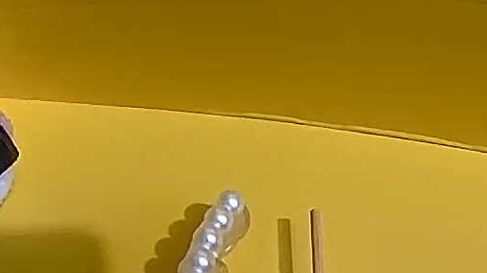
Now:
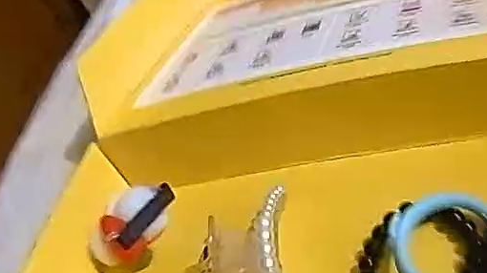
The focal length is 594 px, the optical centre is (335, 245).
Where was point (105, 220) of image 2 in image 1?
out of view
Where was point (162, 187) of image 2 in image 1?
out of view
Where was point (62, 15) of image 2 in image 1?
out of view
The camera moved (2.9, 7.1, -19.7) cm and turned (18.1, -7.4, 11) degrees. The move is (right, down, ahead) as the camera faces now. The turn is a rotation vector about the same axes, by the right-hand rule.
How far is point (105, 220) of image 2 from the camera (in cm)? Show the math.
Match in image 1: out of view, so can't triangulate
Depth ≈ 34.4 cm
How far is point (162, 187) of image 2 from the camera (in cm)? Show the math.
Match in image 1: out of view, so can't triangulate
Depth ≈ 35.8 cm
